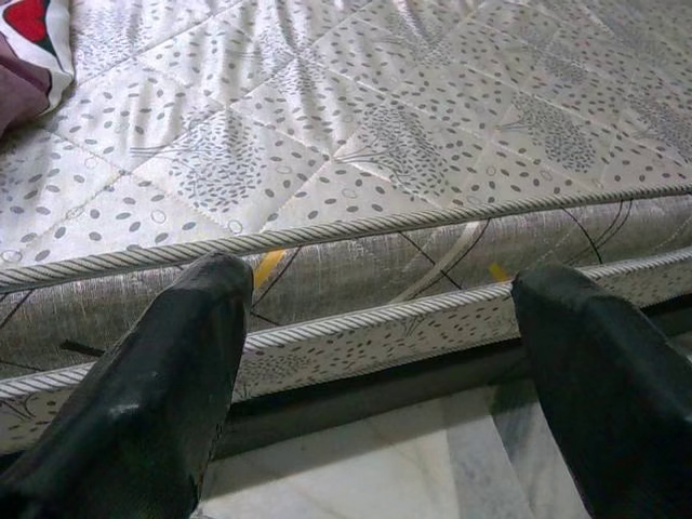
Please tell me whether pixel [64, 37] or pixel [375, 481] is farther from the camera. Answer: Pixel [375, 481] is deeper.
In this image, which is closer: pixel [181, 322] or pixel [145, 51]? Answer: Pixel [181, 322] is closer.
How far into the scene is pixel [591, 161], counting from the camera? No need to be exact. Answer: The camera is 40 centimeters from pixel [591, 161].
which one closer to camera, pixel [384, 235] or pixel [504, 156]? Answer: Closer: pixel [384, 235]
